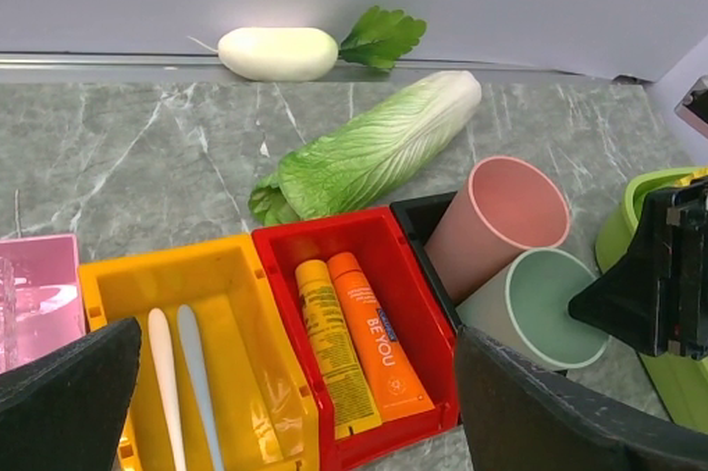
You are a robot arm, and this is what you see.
From the fingertips, how far forward (along the gripper axis) is the yellow bin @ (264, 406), in inches?
Answer: Roughly 4 inches
How far forward, along the gripper's axis, is the green cup from the tips of the jaws, in inches?
Answer: Roughly 7 inches
Is the target, the green cup, left or right of where the fingers are?
Answer: Right
